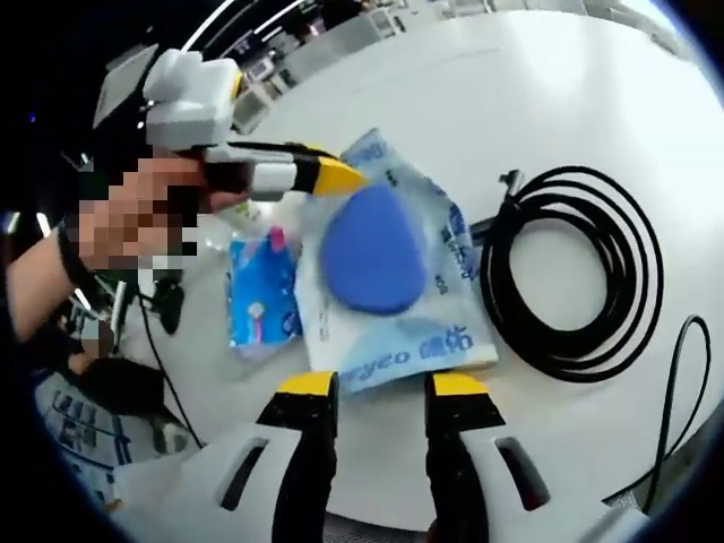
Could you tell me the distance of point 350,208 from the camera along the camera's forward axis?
0.642 ft

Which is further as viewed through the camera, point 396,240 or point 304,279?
point 304,279

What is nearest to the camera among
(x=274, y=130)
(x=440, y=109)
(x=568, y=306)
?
(x=568, y=306)

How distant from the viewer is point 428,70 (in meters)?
0.294

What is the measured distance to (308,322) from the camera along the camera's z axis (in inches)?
6.46

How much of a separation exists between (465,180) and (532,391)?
0.152 metres

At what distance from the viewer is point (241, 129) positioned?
2.000 metres

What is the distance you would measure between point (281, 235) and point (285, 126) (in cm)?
40.6

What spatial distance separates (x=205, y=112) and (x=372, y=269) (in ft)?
0.528

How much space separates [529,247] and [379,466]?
0.531 feet

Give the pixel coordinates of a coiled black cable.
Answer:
(577,272)

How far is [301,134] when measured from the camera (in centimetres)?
38.3

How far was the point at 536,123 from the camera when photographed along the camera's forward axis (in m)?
0.155

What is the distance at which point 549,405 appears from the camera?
8.1 cm

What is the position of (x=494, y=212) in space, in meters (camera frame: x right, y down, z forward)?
(0.082, -0.036, 0.145)

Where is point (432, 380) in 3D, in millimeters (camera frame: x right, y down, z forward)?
(25, 50, 93)

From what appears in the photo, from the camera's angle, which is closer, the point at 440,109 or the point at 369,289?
the point at 369,289

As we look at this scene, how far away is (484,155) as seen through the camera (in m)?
0.169
